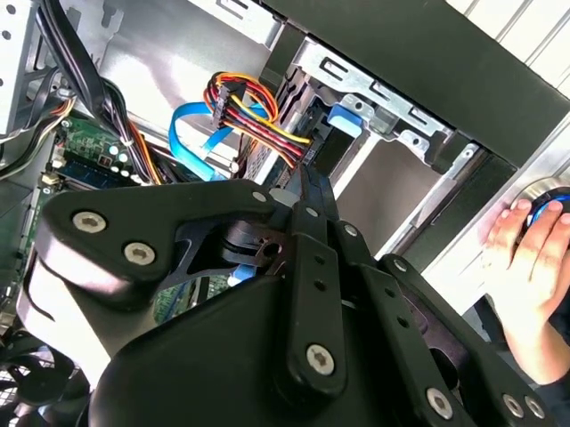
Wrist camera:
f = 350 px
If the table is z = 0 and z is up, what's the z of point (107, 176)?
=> 2.6cm.
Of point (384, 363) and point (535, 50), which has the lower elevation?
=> Point (535, 50).
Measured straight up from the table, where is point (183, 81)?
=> 0.0cm.
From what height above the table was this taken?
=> 32.4cm.
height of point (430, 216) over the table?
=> 17.2cm.
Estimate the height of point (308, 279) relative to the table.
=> 25.7cm.
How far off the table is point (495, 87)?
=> 17.5cm.
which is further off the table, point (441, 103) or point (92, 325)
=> Point (92, 325).
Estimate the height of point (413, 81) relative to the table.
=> 17.4cm.
